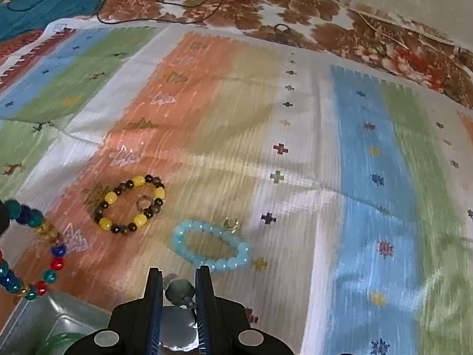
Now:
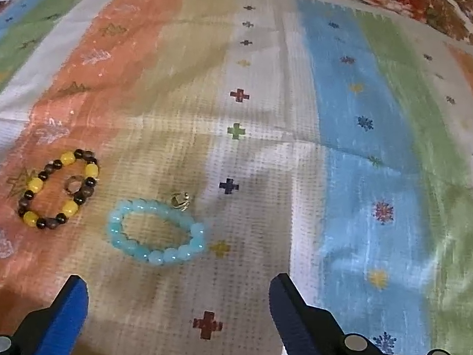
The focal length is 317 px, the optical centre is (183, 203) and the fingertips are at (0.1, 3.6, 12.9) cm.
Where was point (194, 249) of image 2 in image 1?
[239, 261]
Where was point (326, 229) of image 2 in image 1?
[340, 258]
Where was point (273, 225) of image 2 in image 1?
[300, 251]
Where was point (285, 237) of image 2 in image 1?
[309, 261]
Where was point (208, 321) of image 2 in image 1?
[247, 315]
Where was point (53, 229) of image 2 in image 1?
[125, 235]
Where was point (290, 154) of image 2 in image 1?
[317, 199]
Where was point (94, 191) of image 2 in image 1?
[161, 210]
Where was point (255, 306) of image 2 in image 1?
[283, 309]
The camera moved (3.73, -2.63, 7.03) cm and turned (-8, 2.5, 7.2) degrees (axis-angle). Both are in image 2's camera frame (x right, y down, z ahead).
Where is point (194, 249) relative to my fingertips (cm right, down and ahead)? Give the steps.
Match in image 1: (239, 261)
Lens distortion: small
Without the rotation = (239, 261) rotated by (8, -2.5, -7.2) degrees = (228, 210)
Parallax in y = 210 - 249 = -39 px
Pixels from centre = 210 - 203 = 7 px
Depth = (focal length * move down - pixels from centre * move ahead) / parallax = (317 * (-2.63) - 7 * 7.03) / (-39) = (-833.71 - 49.21) / (-39) = -882.92 / (-39) = 22.6 cm
Right of the camera = (x - centre x) * depth / focal length = (194 - 183) * 22.6 / 317 = 0.8 cm
Down from the camera = (y - centre y) * depth / focal length = (249 - 203) * 22.6 / 317 = 3.3 cm
Offset = (right, down, depth) - fingertips = (0.8, 3.3, 22.6) - (0.1, 3.6, 12.9) = (0.7, -0.3, 9.7) cm
Is that point where the fingertips would close? no
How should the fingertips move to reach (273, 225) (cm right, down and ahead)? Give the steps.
Match in image 1: (300, 251)
Lens distortion: small
Without the rotation = (300, 251) rotated by (8, -2.5, -7.2) degrees = (286, 192)
Parallax in y = 192 - 225 = -33 px
Pixels from centre = 192 - 203 = -11 px
Depth = (focal length * move down - pixels from centre * move ahead) / parallax = (317 * (-2.63) - (-11) * 7.03) / (-33) = (-833.71 - (-77.33)) / (-33) = -756.38 / (-33) = 22.9 cm
Right of the camera ≈ 6.8 cm
Down from the camera ≈ 1.6 cm
Offset = (right, down, depth) - fingertips = (6.8, 1.6, 22.9) - (0.1, 3.6, 12.9) = (6.7, -2.0, 10.0) cm
Is that point where the fingertips would close? no
